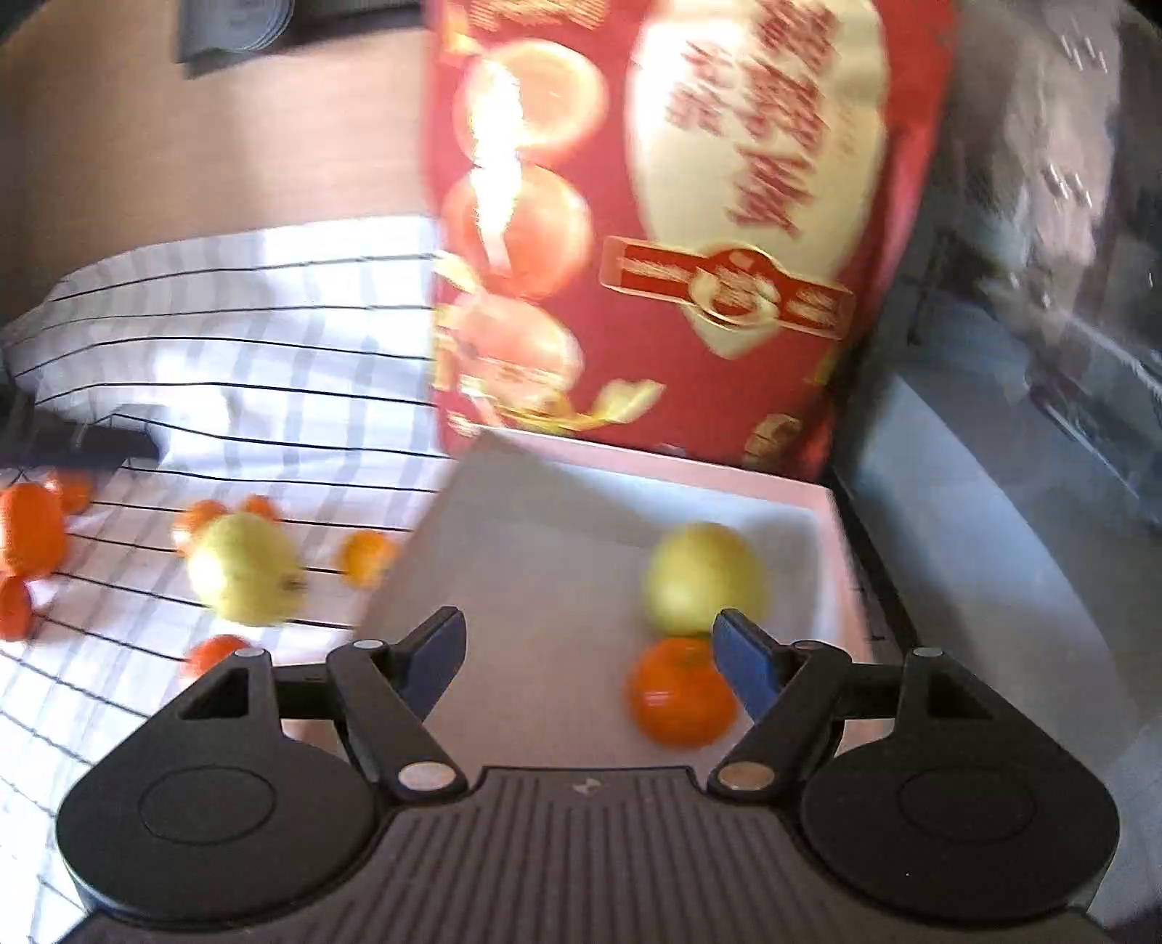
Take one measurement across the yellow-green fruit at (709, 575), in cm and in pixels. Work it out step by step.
True span ≈ 6.2 cm
Opposite edges: (645, 598), (759, 558)
Span in pixels = sqrt((759 - 645)^2 + (598 - 558)^2) = 121 px
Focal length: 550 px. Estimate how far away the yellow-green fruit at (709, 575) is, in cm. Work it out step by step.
Distance from the camera = focal length * true span / span in pixels = 550 * 6.2 / 121 = 28.2 cm
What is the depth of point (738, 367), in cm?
25.2
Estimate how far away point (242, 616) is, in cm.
22.8
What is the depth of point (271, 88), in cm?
25.3
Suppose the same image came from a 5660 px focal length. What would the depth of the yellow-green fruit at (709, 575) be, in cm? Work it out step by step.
Distance from the camera = focal length * true span / span in pixels = 5660 * 6.2 / 121 = 290.0 cm
